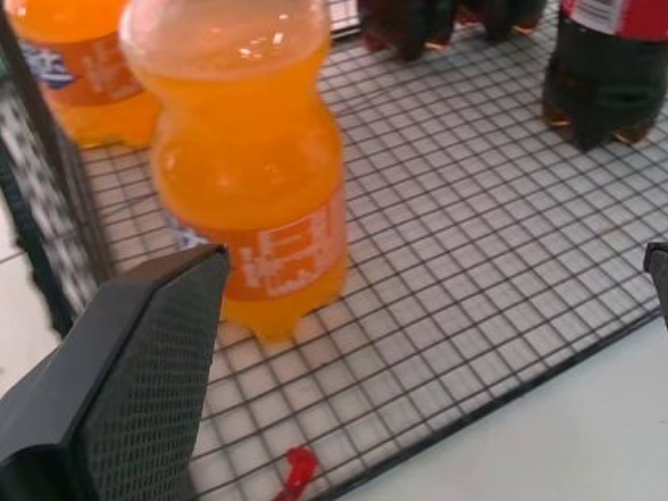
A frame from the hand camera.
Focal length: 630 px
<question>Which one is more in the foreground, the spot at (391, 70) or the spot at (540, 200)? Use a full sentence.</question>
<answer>Between the spot at (391, 70) and the spot at (540, 200), the one more in the foreground is the spot at (540, 200).</answer>
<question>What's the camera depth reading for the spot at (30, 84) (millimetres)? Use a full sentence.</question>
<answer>Measured from the camera, the spot at (30, 84) is 287 mm away.</answer>
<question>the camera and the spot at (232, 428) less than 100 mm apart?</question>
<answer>nope</answer>
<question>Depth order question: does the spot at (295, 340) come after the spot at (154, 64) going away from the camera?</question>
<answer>yep</answer>
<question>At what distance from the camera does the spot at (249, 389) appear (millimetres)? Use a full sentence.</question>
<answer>In this image, the depth of the spot at (249, 389) is roughly 234 mm.</answer>
